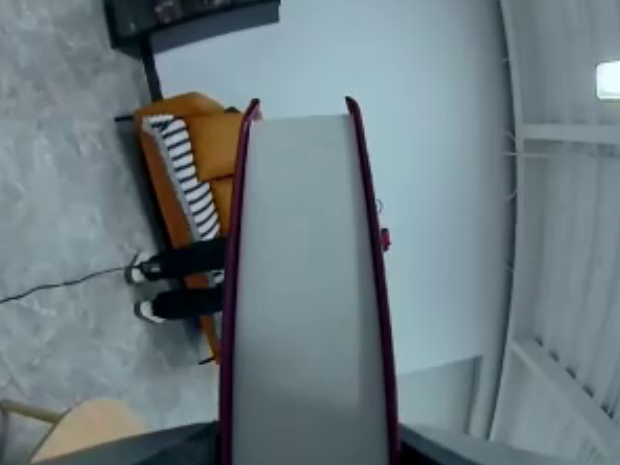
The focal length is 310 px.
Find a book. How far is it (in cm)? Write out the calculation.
Pixel: (308, 355)
Edge pixels: (220, 342), (390, 342)
Size in the image = 390 − 220 = 170 px
Actual size ≈ 4.9 cm
Depth = focal length × actual size / size in the image = 310 × 4.9 / 170 = 8.9 cm
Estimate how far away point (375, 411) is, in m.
0.082
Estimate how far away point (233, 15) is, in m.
1.574
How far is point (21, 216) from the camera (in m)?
0.859
